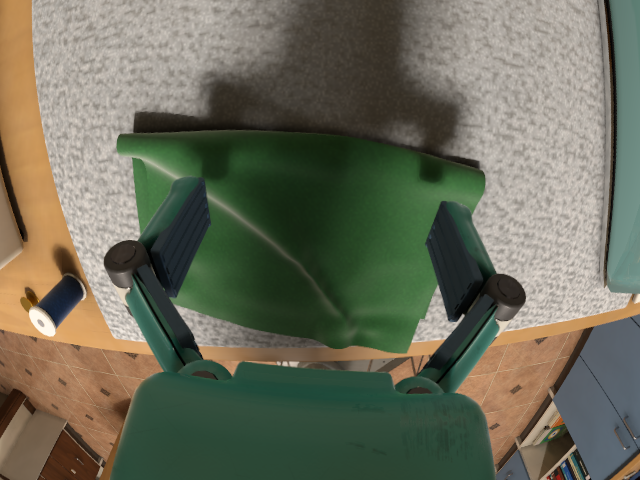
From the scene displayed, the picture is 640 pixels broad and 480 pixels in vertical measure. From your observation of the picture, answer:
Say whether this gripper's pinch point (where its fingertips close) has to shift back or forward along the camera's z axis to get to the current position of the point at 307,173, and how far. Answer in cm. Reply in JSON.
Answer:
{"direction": "forward", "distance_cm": 3.5}

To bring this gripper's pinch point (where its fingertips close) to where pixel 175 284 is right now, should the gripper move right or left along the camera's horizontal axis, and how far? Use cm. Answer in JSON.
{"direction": "left", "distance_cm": 5.2}

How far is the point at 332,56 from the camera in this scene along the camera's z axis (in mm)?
148

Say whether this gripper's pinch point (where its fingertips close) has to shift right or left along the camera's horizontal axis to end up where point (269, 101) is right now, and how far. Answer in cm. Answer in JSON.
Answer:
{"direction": "left", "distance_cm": 2.7}

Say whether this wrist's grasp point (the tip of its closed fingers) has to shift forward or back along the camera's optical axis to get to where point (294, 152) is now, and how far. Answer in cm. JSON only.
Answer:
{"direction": "forward", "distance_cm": 2.6}

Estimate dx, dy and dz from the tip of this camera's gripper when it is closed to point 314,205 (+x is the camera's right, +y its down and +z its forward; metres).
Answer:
(-0.004, -0.007, 0.046)

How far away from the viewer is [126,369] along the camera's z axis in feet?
4.728

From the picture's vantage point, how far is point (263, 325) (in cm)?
22.4

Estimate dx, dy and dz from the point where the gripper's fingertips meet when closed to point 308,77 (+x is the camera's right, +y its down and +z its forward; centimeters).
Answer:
(-0.6, -7.0, 1.8)

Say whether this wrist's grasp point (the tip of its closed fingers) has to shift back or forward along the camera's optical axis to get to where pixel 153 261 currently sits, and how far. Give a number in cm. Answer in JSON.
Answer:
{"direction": "back", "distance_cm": 3.3}

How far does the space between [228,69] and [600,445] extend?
195.2 cm

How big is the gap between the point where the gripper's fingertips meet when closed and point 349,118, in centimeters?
6.0

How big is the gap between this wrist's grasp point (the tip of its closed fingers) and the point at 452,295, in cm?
6.2

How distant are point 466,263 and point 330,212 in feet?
0.312

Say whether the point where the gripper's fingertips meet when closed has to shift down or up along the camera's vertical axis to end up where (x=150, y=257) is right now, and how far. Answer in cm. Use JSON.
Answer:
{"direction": "down", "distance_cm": 1.8}

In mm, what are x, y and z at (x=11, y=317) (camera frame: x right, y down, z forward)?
(-367, 92, 261)

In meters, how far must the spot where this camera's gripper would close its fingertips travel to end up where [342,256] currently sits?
0.067

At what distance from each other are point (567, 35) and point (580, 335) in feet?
6.056

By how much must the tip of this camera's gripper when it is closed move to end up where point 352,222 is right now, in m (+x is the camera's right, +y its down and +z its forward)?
(0.018, 0.002, 0.052)

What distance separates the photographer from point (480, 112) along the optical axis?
6.25 inches
